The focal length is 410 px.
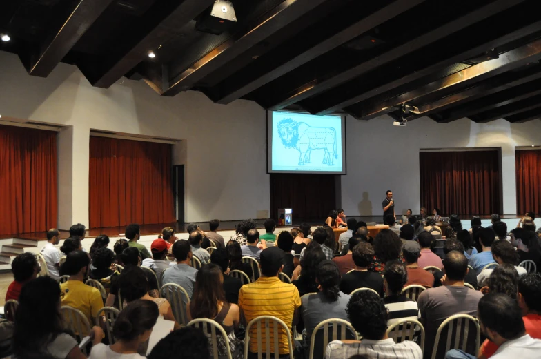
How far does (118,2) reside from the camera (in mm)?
5859

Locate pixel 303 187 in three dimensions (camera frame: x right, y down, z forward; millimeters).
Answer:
(1126, 284, 14227)

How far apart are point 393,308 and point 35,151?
8.77 meters

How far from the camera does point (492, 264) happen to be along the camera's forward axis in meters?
3.84

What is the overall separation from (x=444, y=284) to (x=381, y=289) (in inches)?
18.6

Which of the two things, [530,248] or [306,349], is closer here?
[306,349]

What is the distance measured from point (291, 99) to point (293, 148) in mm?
2232

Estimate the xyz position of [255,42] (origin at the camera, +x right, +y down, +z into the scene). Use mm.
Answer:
(-229, -2116, 6383)

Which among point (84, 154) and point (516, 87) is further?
point (516, 87)

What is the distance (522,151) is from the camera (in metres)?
15.0

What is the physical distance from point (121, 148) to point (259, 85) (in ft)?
13.9

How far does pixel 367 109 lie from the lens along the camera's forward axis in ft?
37.8

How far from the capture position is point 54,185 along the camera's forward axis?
9.27 m

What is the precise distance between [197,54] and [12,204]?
4997mm

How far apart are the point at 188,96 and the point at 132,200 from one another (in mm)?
3072

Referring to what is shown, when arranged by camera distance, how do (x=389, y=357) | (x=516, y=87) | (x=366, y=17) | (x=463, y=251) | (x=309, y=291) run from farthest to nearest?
(x=516, y=87) → (x=366, y=17) → (x=463, y=251) → (x=309, y=291) → (x=389, y=357)

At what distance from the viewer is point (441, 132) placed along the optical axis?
1401cm

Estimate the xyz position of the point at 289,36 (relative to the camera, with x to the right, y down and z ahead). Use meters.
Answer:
(0.33, -2.47, 7.18)

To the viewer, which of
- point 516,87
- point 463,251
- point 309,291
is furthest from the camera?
point 516,87

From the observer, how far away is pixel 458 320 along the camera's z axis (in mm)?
2477

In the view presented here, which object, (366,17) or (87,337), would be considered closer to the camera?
(87,337)

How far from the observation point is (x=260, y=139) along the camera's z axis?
1209 cm

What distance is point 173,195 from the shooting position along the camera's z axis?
38.1 ft
